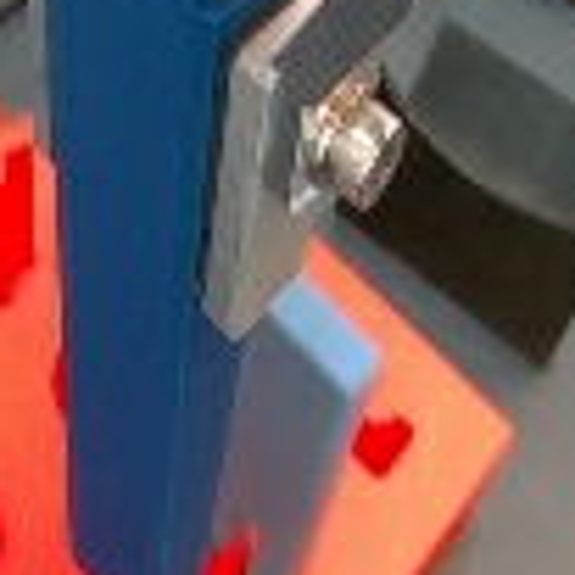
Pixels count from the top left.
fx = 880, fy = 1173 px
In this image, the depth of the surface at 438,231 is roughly 44.9 centimetres.
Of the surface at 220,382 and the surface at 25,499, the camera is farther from the surface at 25,499.
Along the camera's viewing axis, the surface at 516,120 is 50.7 centimetres out.
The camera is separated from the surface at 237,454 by 27.7 centimetres.
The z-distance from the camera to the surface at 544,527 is 40.7 centimetres.
